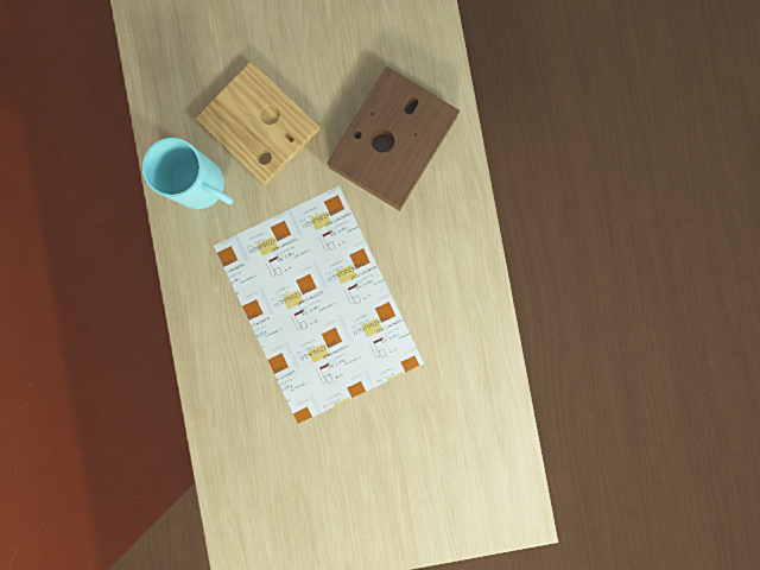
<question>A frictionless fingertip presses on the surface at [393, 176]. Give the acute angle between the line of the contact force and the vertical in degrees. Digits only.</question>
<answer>0</answer>
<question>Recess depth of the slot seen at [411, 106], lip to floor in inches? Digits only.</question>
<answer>1.1</answer>
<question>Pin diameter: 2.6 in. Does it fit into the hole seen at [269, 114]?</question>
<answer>No</answer>
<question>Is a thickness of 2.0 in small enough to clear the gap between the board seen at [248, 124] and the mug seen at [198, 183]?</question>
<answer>No</answer>
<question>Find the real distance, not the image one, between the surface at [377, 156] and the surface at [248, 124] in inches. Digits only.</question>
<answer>7.8</answer>
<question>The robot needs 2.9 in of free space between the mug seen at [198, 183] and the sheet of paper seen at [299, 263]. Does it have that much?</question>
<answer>No</answer>
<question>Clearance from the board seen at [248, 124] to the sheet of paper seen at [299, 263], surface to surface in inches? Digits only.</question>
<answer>1.9</answer>
